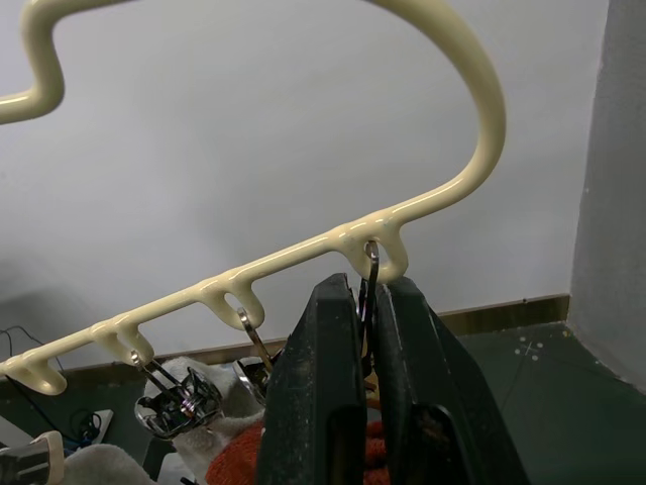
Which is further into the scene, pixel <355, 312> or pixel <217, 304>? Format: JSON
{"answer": "pixel <217, 304>"}
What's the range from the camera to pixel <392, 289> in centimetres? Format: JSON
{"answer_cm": 8.4}
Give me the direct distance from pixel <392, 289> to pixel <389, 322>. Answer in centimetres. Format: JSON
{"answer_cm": 1.0}
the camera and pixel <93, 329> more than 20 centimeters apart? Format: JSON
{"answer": false}
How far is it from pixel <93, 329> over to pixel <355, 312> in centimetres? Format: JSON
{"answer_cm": 9.8}
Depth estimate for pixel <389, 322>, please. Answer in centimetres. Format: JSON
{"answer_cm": 7.6}
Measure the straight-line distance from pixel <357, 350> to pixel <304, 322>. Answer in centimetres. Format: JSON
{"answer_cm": 1.4}
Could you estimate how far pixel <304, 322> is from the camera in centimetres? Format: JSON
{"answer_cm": 7.7}
